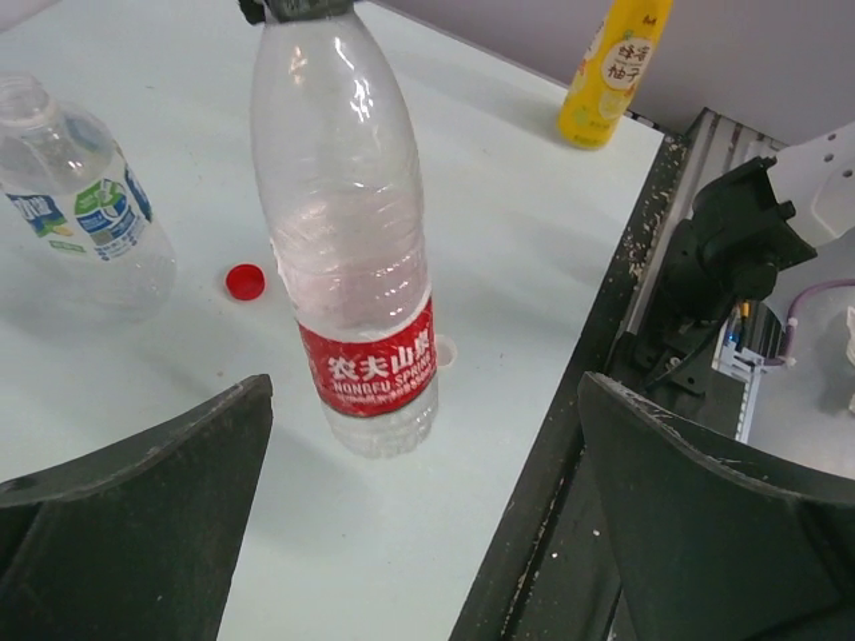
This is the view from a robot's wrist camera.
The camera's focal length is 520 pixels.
Once the photo is flipped left to right, which side of the frame holds the red cap near (245, 279), left or right? -> right
If this photo were mirrored left to right, would the red cap near (245, 279) end up on the left half? -> no
A laser rangefinder at the camera fires one pulse that strikes both the red cap near (245, 279) and the bottle near (334, 143). Does the reflection off the red cap near (245, 279) come back later? -> yes
Adding atmospheric haze in post, where far objects fade toward gray, which of the bottle near (334, 143) or the red cap near (245, 279) would fade more toward gray? -> the red cap
